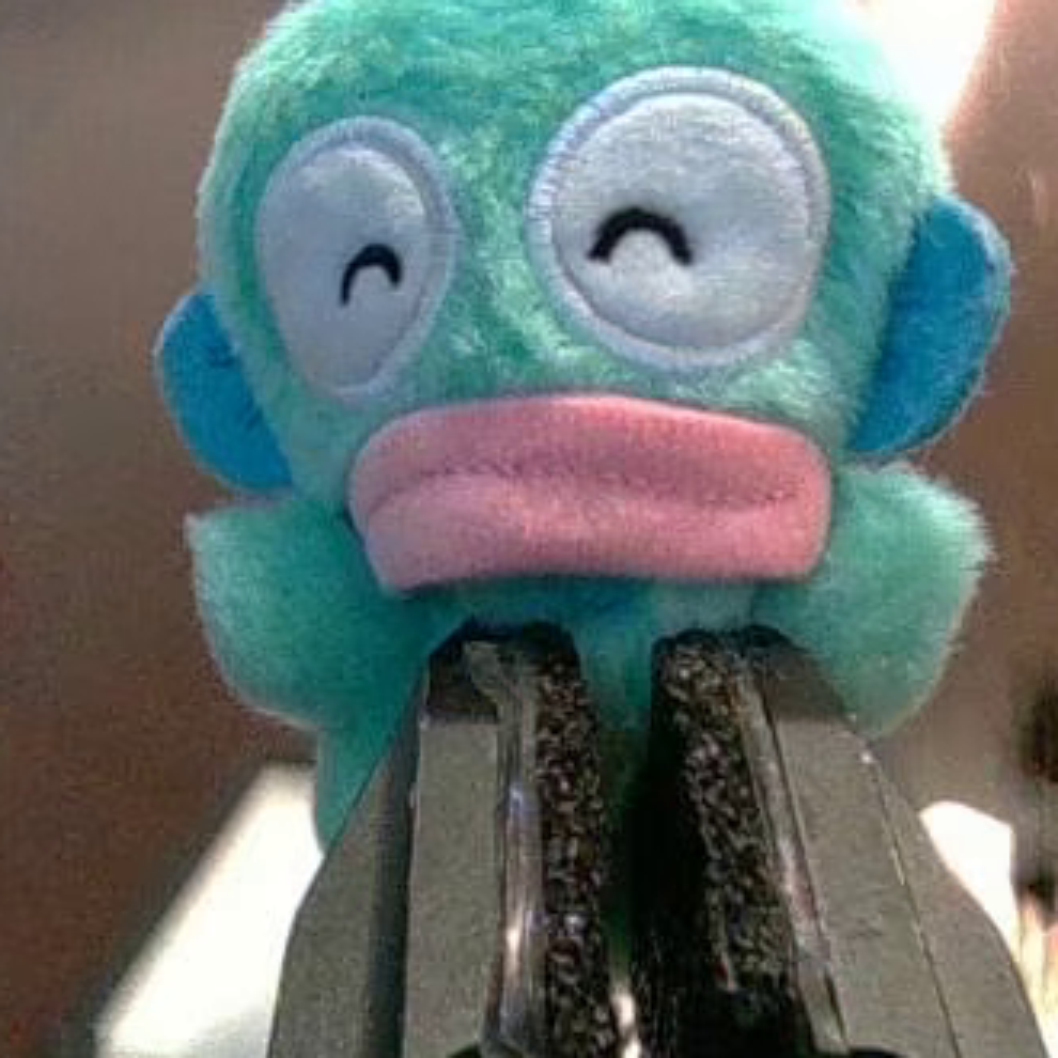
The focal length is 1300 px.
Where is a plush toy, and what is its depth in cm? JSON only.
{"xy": [581, 315], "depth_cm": 9.7}
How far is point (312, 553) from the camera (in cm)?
10.9
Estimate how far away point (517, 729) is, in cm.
8.2
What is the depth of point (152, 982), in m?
0.16
